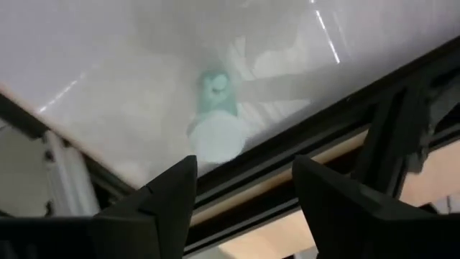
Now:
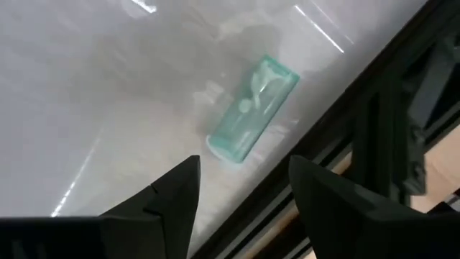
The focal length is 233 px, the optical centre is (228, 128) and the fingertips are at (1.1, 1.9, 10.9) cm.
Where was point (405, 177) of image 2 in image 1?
[412, 154]
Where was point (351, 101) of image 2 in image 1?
[373, 92]
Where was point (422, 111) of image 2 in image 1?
[438, 114]
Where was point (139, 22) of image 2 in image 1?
out of view
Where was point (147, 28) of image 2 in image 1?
out of view
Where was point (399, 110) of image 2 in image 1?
[420, 107]
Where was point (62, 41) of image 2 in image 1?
out of view
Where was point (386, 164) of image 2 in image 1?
[398, 142]
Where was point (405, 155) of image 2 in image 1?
[417, 140]
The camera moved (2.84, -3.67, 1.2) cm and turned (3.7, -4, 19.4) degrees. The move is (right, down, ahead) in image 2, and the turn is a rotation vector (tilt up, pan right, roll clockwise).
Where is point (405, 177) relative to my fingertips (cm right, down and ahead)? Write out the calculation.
In image 1: (412, 154)
Lens distortion: small
With the camera's turn undone = (412, 154) rotated by (-3.7, 4, -19.4) degrees = (441, 102)
Parallax in y = 102 - 177 = -75 px
Pixels from centre = 102 - 128 = -26 px
Depth = (focal length * move down - pixels from centre * move ahead) / parallax = (233 * (-3.67) - (-26) * 1.2) / (-75) = (-855.11 - (-31.2)) / (-75) = -823.91 / (-75) = 11.0 cm
Right of the camera = (x - centre x) * depth / focal length = (405 - 228) * 11.0 / 233 = 8.4 cm
Down from the camera = (y - centre y) * depth / focal length = (177 - 128) * 11.0 / 233 = 2.3 cm
Offset = (right, down, depth) - fingertips = (8.4, 2.3, 11.0) - (1.1, 1.9, 10.9) = (7.3, 0.4, 0.1) cm
Is that point where the fingertips would close? no
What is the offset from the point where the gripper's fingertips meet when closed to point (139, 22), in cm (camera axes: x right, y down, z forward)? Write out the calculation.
In image 1: out of view, so can't triangulate
Estimated depth ~ 10.9 cm
Right of the camera = (x - centre x) * depth / focal length = (139 - 228) * 10.9 / 233 = -4.2 cm
Down from the camera = (y - centre y) * depth / focal length = (22 - 128) * 10.9 / 233 = -5.0 cm
Offset = (right, down, depth) - fingertips = (-4.2, -5.0, 10.9) - (1.1, 1.9, 10.9) = (-5.3, -6.9, 0.0) cm
Is that point where the fingertips would close? no
